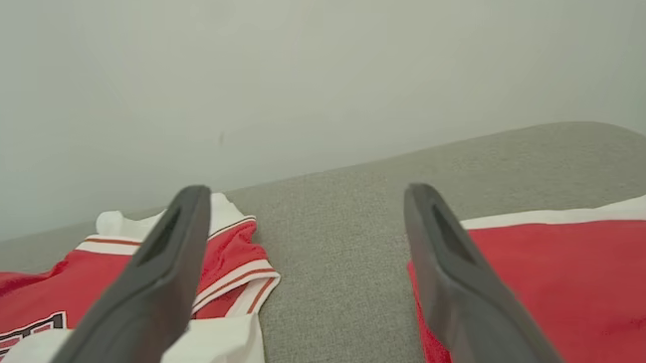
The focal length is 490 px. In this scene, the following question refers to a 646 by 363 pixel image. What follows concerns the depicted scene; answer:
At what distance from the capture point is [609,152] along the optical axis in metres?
0.45

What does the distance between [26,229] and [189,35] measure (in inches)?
14.17

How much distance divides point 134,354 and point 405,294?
25.3cm

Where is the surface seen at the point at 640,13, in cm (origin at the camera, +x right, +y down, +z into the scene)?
(41.3, -21.8, 61.6)

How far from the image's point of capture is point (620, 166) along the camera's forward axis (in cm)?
42.0

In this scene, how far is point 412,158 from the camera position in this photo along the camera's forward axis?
49.0 centimetres

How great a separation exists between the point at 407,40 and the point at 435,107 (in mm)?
101

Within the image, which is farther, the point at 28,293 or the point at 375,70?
the point at 375,70

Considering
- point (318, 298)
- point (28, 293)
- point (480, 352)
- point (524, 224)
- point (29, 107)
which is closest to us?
point (480, 352)

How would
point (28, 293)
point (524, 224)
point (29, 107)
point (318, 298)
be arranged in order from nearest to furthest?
point (524, 224) < point (318, 298) < point (28, 293) < point (29, 107)

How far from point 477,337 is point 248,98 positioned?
0.57m

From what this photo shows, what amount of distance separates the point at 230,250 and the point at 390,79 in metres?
0.36

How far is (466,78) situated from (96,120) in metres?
0.48

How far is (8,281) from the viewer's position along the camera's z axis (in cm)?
36.8

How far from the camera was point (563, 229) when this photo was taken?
26.9 cm

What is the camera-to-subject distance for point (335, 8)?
57.6 cm

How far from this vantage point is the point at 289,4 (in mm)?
569

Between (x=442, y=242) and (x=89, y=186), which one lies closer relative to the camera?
(x=442, y=242)

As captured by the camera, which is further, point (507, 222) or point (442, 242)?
point (507, 222)

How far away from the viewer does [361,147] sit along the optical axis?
664 millimetres

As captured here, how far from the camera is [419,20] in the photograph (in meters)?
0.59

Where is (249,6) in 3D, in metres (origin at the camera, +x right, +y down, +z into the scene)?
(-0.086, -0.206, 0.565)

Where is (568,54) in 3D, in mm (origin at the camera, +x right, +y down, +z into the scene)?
(323, -167, 631)
